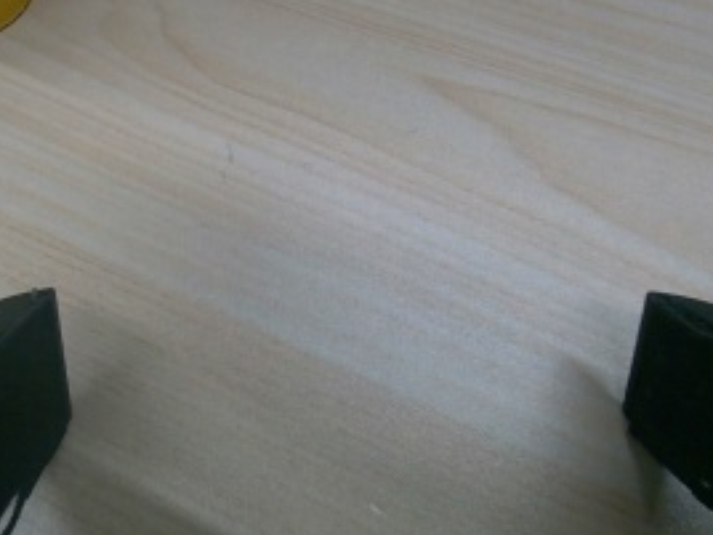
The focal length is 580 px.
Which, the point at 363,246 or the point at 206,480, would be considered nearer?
the point at 206,480

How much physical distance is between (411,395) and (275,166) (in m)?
0.053

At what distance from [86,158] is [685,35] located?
14.1cm

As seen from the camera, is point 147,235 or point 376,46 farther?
point 376,46

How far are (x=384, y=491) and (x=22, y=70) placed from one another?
11.9cm

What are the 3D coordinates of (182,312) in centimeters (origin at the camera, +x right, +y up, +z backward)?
(-3.1, -0.8, -10.1)

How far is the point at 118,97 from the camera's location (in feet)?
0.404

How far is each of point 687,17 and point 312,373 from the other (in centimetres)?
12.8

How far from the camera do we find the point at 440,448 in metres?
0.095

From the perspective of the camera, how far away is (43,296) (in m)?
0.073

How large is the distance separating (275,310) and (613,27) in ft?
0.355

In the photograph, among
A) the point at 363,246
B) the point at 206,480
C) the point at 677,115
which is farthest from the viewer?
the point at 677,115

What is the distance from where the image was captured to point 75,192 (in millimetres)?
111

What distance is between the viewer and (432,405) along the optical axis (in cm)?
9.8

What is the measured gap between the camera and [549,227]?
0.384ft

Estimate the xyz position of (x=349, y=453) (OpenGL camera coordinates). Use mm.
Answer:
(-1, -30, -93)

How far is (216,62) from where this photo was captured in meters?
0.130

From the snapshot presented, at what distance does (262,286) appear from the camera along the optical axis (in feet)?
0.346

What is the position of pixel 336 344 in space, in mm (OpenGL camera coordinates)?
(-4, -14, -102)

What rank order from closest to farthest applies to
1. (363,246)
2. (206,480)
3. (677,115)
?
(206,480), (363,246), (677,115)

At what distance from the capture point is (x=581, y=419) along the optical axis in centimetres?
10.0

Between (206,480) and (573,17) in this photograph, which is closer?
(206,480)

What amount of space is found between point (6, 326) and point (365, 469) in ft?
0.187
